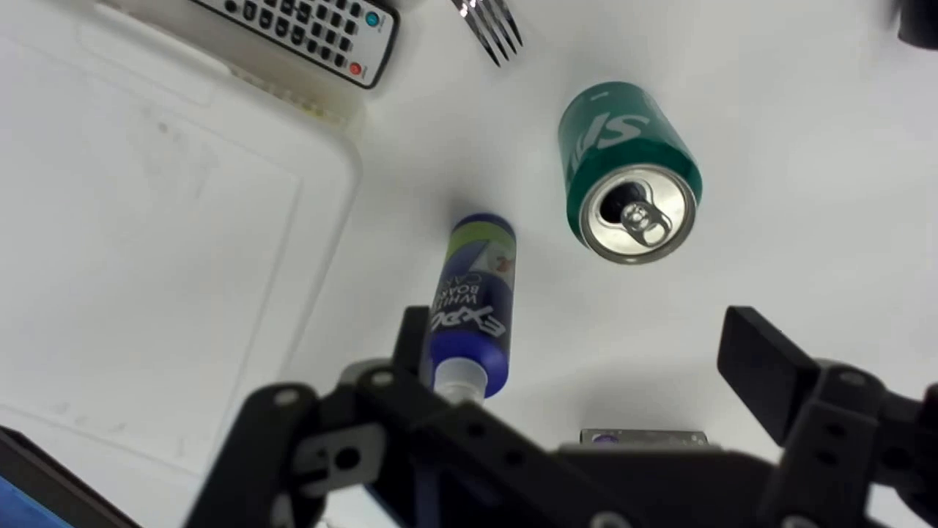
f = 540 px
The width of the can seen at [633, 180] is 5.9 centimetres.
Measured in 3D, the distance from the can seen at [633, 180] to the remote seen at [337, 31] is 19.4 centimetres.
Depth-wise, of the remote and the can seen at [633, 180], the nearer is the can.
